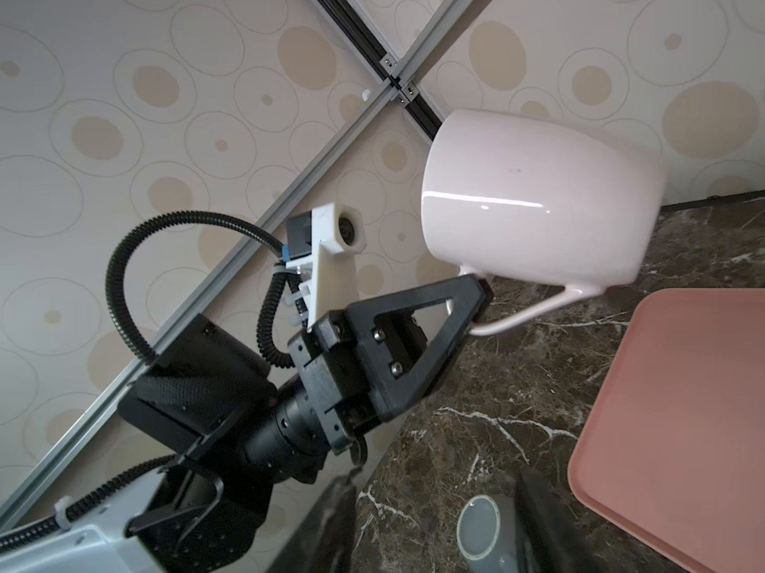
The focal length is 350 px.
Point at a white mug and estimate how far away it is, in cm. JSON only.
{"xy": [540, 199], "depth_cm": 15.6}
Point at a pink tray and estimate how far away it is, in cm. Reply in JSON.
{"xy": [755, 451], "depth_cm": 29.9}
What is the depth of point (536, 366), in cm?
54.1
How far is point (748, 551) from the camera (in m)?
0.268
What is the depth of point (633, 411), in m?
0.393
